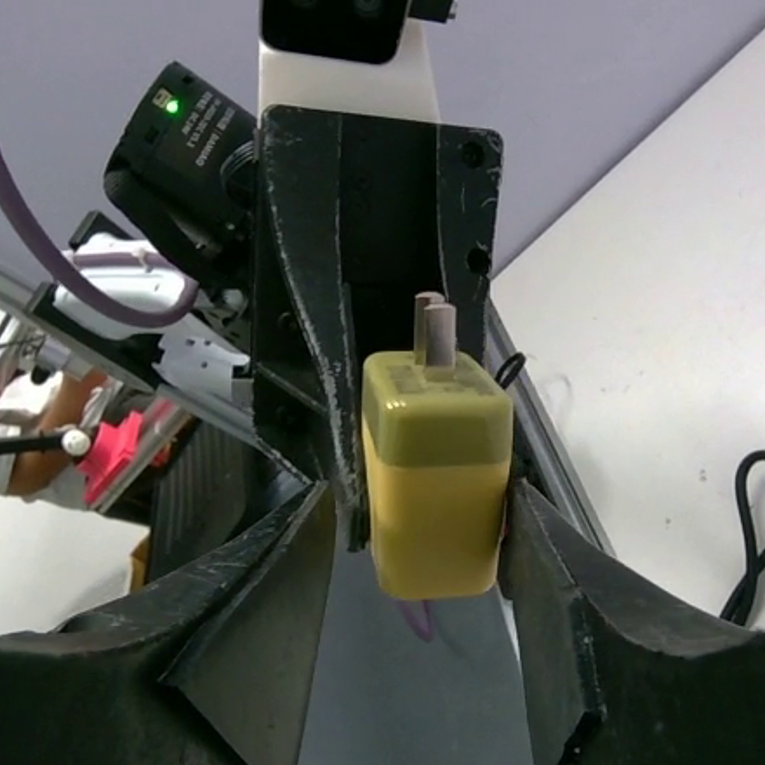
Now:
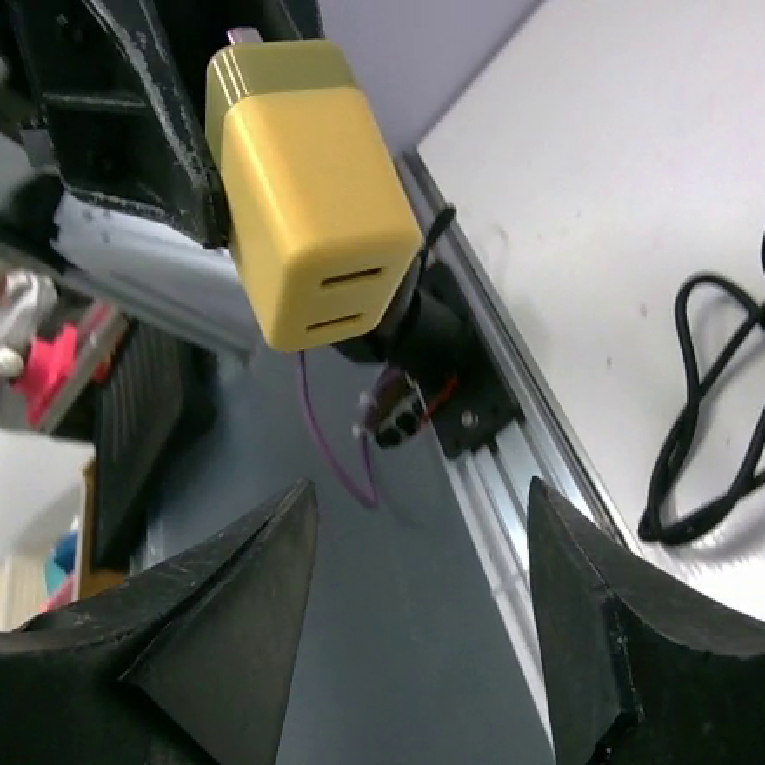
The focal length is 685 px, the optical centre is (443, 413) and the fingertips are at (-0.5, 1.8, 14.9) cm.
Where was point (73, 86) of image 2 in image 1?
[278, 359]
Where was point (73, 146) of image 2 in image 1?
[268, 401]
